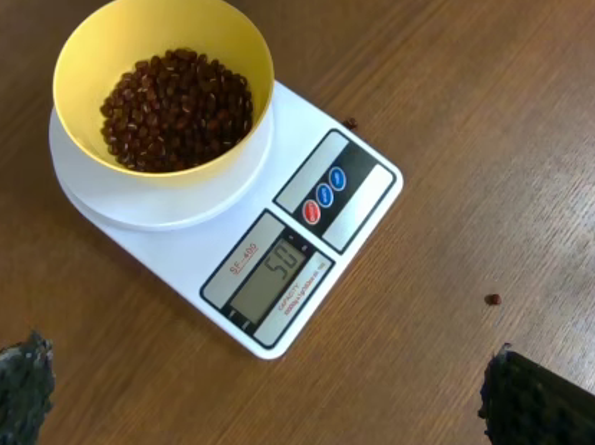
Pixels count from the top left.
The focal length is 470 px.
The lateral shift required before the jaws line up with the scale near (191,253) is 50 mm left.
The distance from the camera to the scale near (191,253) comes out to 285 mm.
